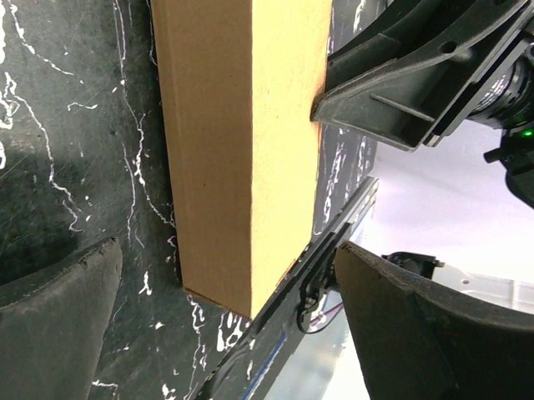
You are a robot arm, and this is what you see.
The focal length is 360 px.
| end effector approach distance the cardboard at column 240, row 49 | 51 mm |
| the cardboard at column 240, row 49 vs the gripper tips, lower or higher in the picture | higher |
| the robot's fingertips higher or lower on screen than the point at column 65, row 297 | higher |
